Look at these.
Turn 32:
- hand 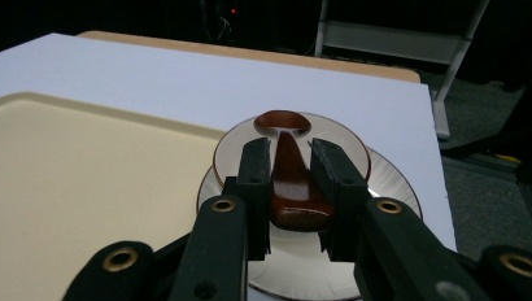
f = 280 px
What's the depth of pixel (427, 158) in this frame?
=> Around 0.312m
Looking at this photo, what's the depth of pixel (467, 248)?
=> Around 0.941m
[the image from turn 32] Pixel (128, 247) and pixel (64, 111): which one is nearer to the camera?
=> Pixel (128, 247)
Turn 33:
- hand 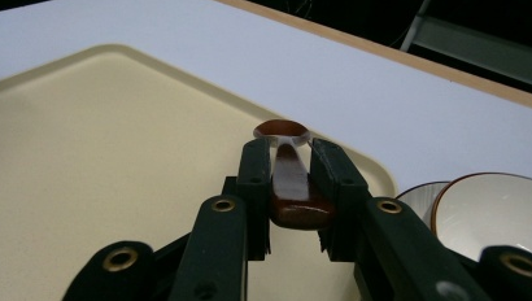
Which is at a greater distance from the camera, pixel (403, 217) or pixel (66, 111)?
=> Pixel (66, 111)
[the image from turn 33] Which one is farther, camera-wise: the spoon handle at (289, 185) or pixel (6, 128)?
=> Pixel (6, 128)
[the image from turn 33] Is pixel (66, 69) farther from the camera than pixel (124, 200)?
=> Yes
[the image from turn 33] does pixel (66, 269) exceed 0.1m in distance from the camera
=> Yes
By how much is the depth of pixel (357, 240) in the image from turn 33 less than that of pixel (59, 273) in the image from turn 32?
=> 0.144m
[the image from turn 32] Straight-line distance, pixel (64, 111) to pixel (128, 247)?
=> Around 0.403m
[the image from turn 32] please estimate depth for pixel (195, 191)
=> Around 0.280m
